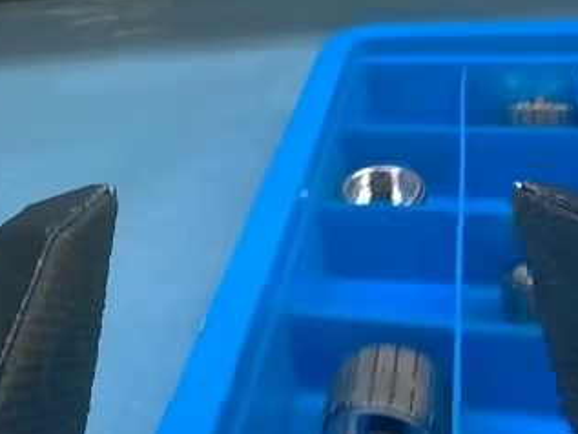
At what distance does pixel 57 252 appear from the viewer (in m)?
0.078

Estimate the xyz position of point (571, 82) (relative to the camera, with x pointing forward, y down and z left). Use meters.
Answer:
(0.323, -0.060, -0.126)

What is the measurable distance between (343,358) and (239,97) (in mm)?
235

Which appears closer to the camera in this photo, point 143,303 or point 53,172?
point 143,303

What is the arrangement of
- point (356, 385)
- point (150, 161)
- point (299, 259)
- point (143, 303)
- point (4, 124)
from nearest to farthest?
point (356, 385)
point (299, 259)
point (143, 303)
point (150, 161)
point (4, 124)

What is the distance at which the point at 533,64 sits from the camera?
0.325 metres

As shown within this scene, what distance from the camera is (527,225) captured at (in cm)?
10.4

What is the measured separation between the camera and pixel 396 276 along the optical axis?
0.852ft

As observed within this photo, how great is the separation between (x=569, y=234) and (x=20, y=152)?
0.360m

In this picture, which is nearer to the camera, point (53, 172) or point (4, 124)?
point (53, 172)

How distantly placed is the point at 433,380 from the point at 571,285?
4.61 inches

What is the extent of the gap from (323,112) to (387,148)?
3.6cm

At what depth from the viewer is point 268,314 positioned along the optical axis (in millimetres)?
207

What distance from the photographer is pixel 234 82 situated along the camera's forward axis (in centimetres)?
43.8

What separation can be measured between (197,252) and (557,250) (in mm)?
216

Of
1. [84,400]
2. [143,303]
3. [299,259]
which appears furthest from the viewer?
[143,303]

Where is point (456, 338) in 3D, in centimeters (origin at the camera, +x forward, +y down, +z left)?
(20.6, 3.3, -4.6)

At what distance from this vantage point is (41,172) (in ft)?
1.225

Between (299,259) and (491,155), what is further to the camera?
(491,155)

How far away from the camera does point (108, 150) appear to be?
38.6 centimetres

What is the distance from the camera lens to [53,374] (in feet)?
0.246

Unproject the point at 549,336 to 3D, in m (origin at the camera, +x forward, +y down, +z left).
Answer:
(0.097, 0.015, -0.034)

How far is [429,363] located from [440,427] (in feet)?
0.056
